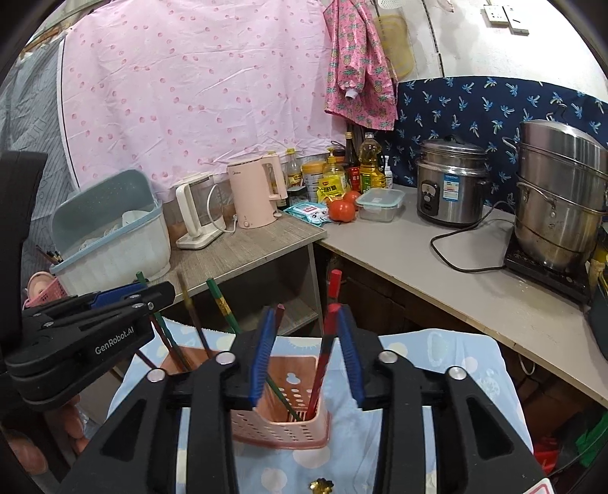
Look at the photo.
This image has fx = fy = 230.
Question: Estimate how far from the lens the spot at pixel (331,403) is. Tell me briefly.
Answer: Somewhere near 29 centimetres.

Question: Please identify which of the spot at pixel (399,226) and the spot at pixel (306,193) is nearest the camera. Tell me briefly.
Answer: The spot at pixel (399,226) is in front.

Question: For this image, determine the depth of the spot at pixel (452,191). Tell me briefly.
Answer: It's 58 centimetres away.

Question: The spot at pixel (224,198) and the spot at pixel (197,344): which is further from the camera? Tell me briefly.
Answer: The spot at pixel (224,198) sits farther back.

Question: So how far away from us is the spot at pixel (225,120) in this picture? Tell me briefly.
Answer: The camera is 74 centimetres from the spot at pixel (225,120).

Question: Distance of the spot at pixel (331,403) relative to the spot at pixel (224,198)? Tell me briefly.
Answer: About 79 centimetres, straight-line.

